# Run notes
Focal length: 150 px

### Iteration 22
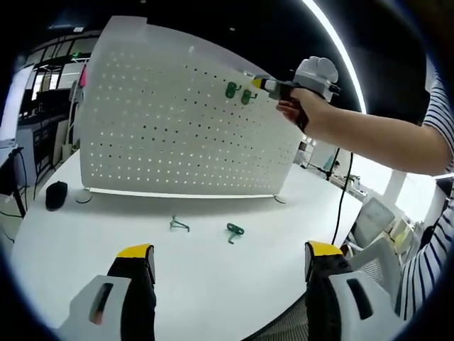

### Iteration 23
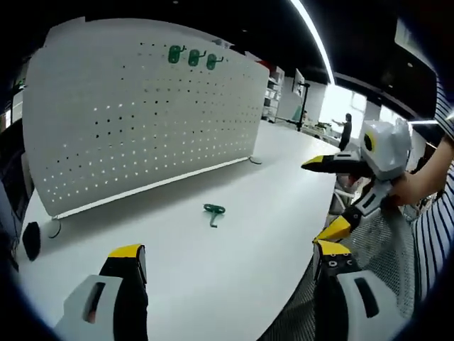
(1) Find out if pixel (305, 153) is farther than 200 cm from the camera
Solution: nope
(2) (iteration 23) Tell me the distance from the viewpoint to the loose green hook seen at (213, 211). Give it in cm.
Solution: 30.6 cm
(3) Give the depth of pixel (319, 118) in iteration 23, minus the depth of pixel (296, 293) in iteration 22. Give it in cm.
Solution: 399.6 cm
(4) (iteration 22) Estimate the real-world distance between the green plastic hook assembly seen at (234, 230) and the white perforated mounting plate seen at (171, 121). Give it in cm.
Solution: 29.2 cm
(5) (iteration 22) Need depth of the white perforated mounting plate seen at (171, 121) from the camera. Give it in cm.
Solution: 30.9 cm
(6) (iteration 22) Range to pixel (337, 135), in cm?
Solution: 17.8 cm
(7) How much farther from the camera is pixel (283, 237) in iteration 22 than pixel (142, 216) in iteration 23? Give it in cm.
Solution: 11.5 cm
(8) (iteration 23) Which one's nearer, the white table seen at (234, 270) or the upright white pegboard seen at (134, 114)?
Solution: the white table
